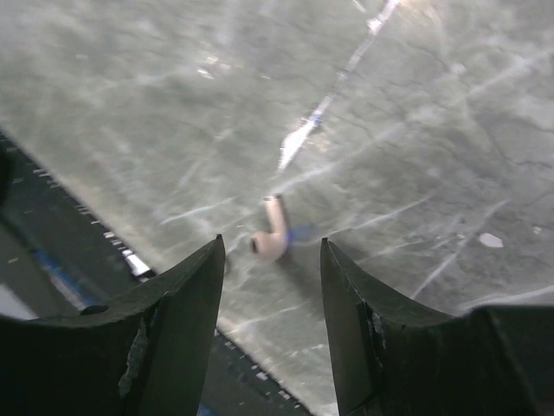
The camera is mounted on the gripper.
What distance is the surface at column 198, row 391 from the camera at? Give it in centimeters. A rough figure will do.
11 cm

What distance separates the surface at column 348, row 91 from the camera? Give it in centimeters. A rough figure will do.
13 cm

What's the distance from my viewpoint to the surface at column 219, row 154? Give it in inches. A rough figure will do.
6 in

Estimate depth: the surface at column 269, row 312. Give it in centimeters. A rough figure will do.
18 cm

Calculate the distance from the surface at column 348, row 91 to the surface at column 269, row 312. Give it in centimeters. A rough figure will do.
12 cm

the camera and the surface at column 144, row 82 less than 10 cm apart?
no

